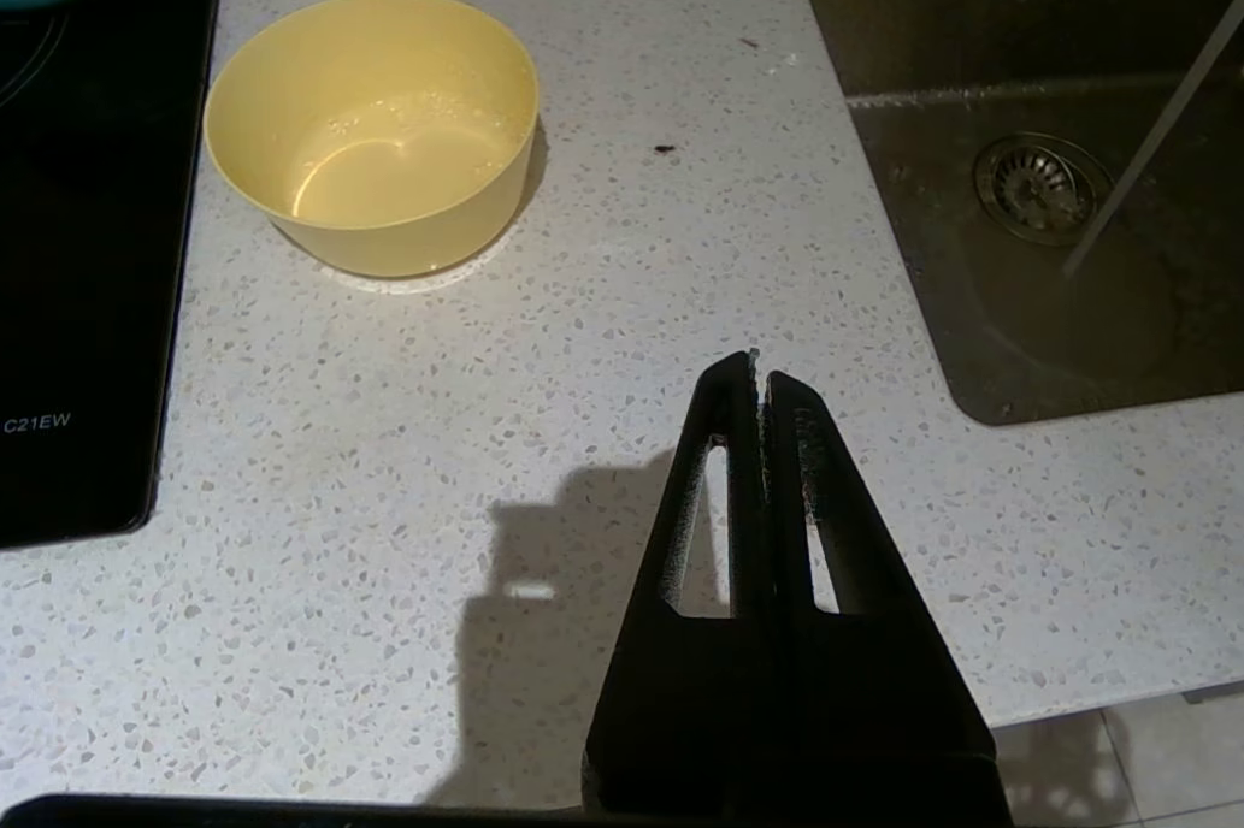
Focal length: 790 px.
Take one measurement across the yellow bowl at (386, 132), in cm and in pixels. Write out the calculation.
Actual size ≈ 12.3 cm
Edges: (211, 98), (529, 161)
Size in the image = √((529 − 211)² + (161 − 98)²) = 324 px
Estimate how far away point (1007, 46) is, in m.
0.64
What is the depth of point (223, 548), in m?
0.27
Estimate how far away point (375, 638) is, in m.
0.26
